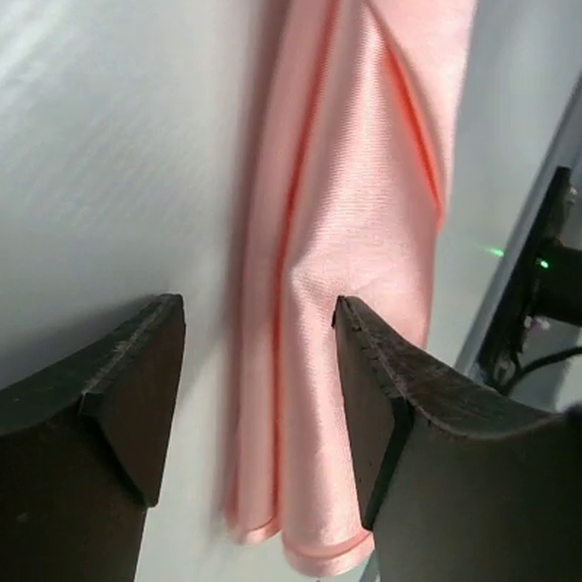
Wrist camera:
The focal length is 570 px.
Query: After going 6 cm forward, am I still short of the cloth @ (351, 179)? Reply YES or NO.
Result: NO
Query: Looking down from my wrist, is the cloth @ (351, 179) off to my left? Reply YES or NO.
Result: NO
